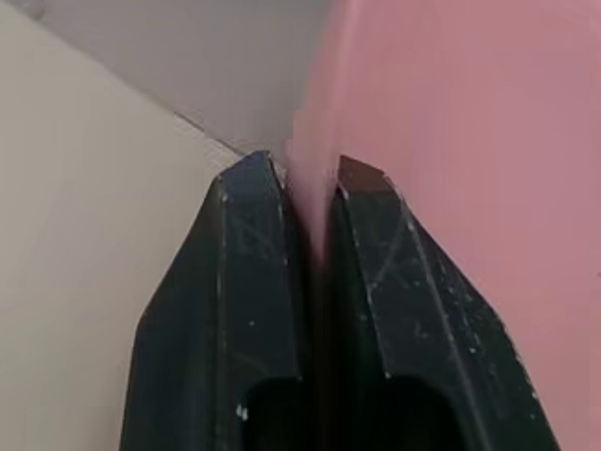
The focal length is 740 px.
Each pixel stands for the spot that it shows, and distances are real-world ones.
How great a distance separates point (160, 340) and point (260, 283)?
0.035 ft

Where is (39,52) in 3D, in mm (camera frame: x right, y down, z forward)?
(-81, -53, 216)

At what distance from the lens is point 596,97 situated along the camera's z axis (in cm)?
19.0

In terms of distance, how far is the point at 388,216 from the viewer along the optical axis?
76mm

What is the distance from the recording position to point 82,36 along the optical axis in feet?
0.79

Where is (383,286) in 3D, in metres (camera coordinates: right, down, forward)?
(0.007, 0.005, 0.069)

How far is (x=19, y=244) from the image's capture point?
183 mm

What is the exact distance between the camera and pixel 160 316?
67mm

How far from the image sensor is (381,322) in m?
0.07

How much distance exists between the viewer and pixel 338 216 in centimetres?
7.6

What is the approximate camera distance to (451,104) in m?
0.14

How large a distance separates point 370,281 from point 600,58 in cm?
15.1

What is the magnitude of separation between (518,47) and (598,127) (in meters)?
0.04

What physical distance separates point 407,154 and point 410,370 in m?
0.07

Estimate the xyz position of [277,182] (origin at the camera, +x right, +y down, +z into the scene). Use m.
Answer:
(-0.003, -0.005, 0.083)

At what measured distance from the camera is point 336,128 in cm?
8.5
